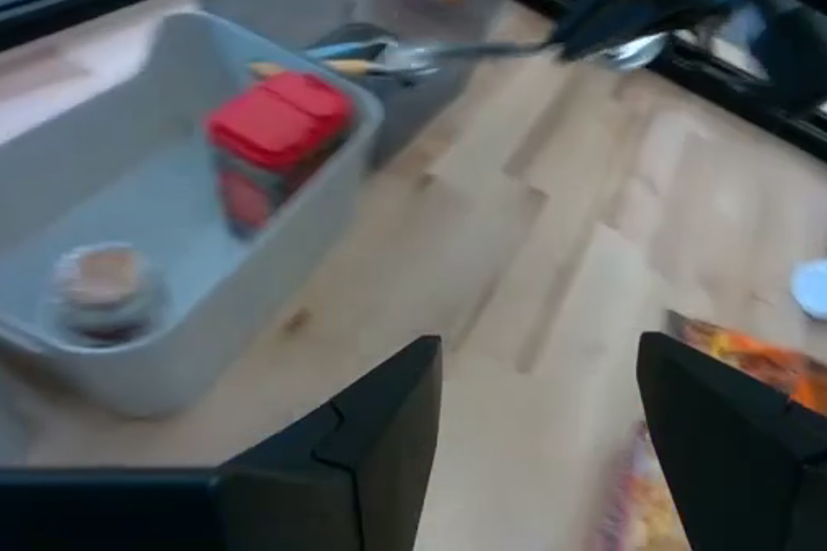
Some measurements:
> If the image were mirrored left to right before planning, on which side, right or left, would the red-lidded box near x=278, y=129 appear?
right
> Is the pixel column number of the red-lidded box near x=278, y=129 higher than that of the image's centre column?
no
